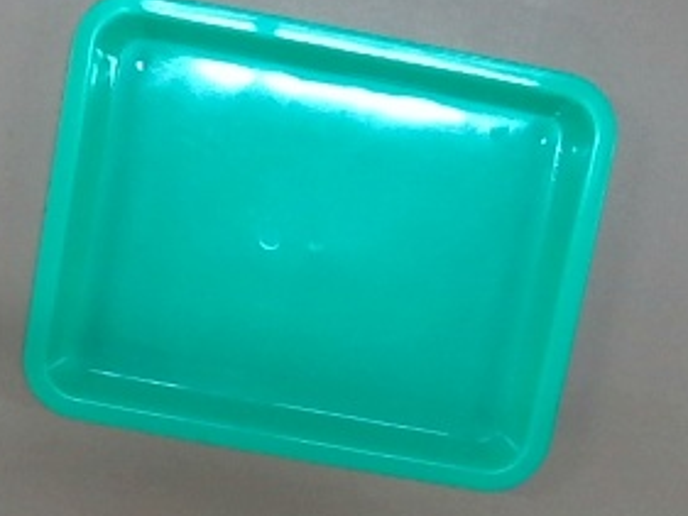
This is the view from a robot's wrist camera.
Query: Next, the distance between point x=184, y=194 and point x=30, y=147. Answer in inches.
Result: 4.0 in
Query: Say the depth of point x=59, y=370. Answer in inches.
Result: 23.0 in
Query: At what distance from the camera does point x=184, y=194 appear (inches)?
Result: 23.5 in
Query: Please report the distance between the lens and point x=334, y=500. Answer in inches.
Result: 24.6 in
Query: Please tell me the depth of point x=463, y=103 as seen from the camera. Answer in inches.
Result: 23.7 in
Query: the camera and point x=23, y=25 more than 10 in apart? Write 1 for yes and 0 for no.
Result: 1
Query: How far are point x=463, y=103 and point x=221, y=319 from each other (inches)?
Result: 8.1 in
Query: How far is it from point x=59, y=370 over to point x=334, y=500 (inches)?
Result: 7.8 in
